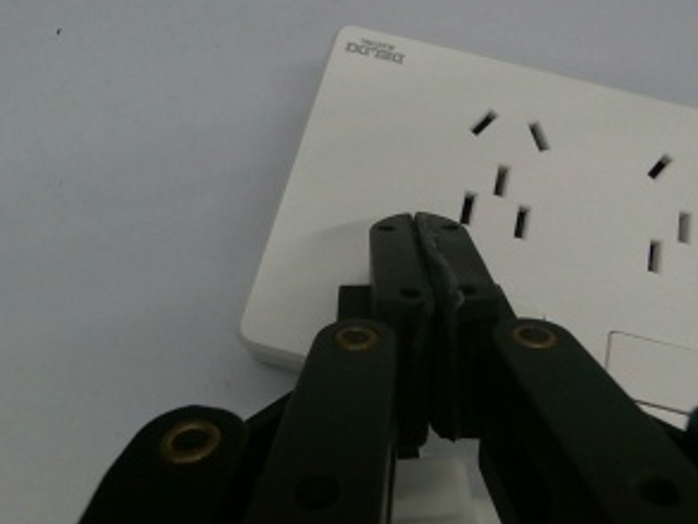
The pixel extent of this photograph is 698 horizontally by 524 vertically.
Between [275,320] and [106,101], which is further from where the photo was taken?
[106,101]

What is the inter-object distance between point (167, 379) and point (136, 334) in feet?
0.046

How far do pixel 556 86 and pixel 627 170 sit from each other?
27mm

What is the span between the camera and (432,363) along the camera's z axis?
80mm

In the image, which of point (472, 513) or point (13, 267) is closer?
point (472, 513)

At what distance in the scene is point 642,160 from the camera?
0.120 m

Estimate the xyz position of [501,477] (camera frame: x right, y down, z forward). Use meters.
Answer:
(0.022, 0.031, 0.072)

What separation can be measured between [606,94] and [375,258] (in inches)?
3.25

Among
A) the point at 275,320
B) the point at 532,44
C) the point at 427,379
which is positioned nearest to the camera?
the point at 427,379

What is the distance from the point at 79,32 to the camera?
6.28 inches

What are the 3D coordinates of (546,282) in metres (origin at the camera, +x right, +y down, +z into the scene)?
(0.043, 0.004, 0.111)

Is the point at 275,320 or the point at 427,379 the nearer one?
the point at 427,379

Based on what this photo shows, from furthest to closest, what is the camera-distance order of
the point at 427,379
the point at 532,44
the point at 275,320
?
the point at 532,44 → the point at 275,320 → the point at 427,379

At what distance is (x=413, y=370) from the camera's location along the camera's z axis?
0.078 m

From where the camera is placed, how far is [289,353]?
0.354ft

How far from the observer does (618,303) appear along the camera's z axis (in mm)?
109

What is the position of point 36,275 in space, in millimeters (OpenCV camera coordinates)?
(-80, 3, 137)

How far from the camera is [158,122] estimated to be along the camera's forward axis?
0.150m

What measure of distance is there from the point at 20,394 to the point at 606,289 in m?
0.138

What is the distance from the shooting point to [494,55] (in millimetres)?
157

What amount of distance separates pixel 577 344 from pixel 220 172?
107mm

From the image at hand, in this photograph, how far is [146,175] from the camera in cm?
14.5

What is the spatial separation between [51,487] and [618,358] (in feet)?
0.423
